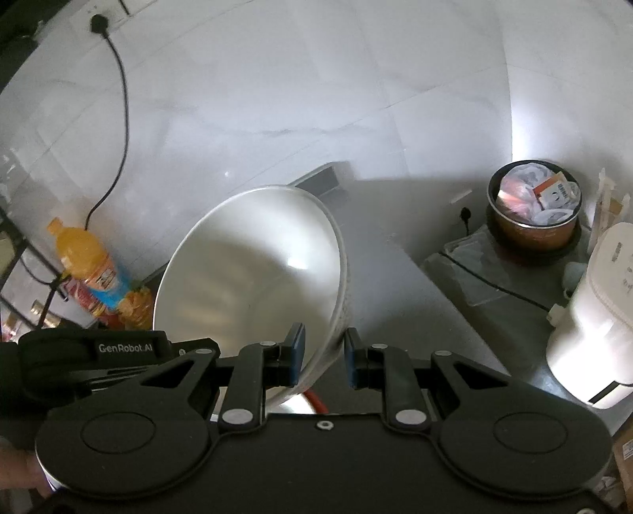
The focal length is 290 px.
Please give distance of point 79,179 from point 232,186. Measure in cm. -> approx 28.9 cm
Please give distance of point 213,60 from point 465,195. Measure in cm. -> approx 67.4 cm
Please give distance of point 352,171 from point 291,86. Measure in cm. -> approx 20.9 cm
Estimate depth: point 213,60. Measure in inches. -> 14.0 in or so.
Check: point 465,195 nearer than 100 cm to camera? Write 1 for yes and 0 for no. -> 1
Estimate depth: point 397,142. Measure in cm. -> Roughly 56.2 cm from the viewpoint.
